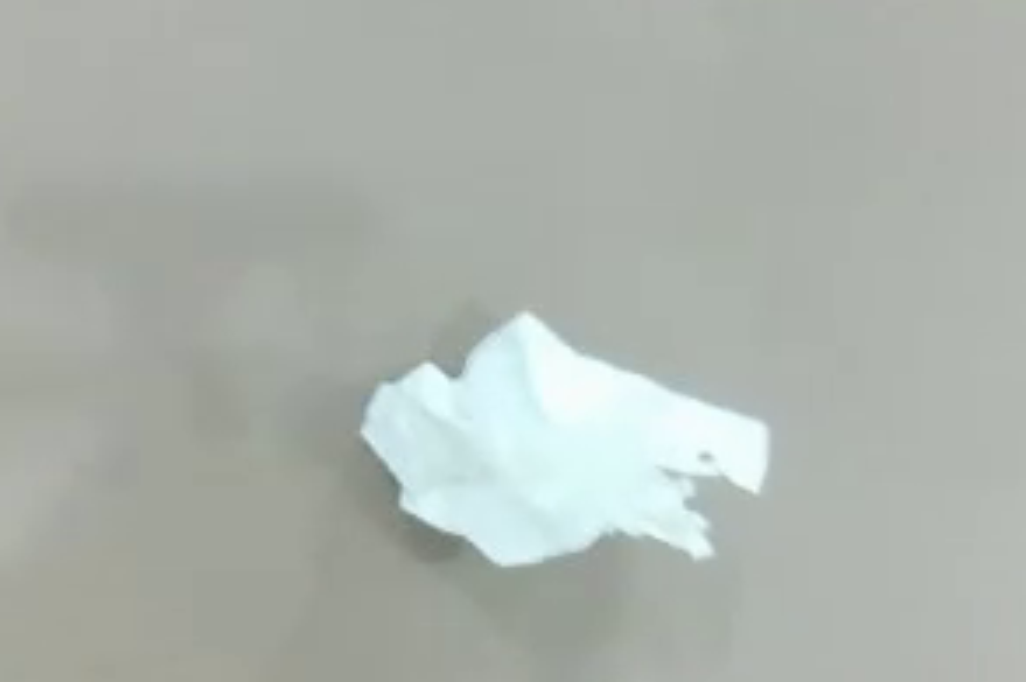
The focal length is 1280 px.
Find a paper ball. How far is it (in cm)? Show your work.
Position in the image: (562, 452)
Opposite edges: (392, 381), (705, 530)
Size in pixels = √((705 - 392)² + (530 - 381)²) = 347 px
Physical size ≈ 7.6 cm
Distance = focal length · physical size / size in pixels = 1280 · 7.6 / 347 = 28.0 cm
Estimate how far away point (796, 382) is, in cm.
31.8
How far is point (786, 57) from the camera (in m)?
0.321
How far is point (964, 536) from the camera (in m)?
0.329
